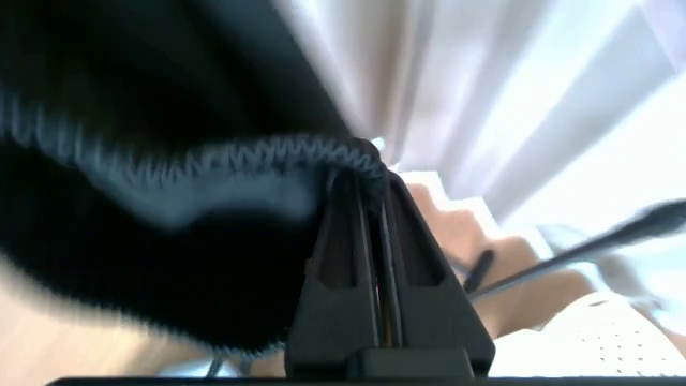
> How much distance separates the camera from the spot at pixel column 80, row 368? I need it in cm. Answer in a sentence.
The spot at pixel column 80, row 368 lies at roughly 107.1cm from the camera.
> Which sits closer to the camera, the spot at pixel column 551, row 136 or the spot at pixel column 352, row 98, in this frame? Answer in a sentence.
Comparing how far the spot at pixel column 551, row 136 and the spot at pixel column 352, row 98 are from the camera, the nearer is the spot at pixel column 551, row 136.
> i need the depth for the spot at pixel column 518, row 83
I need it in cm. Answer in a sentence.
From the lens, the spot at pixel column 518, row 83 is about 70.9cm away.
> What is the distance between the camera and the spot at pixel column 452, row 182? I need it in cm. Answer in a sentence.
The spot at pixel column 452, row 182 has a depth from the camera of 115.9cm.
> What is the depth value of the spot at pixel column 613, row 143? I need it in cm. Answer in a sentence.
In this image, the depth of the spot at pixel column 613, row 143 is roughly 68.4cm.
> Checking: how far is the spot at pixel column 666, row 315 from my camera right now? I need it in cm. Answer in a sentence.
Judging by eye, the spot at pixel column 666, row 315 is 106.1cm from the camera.
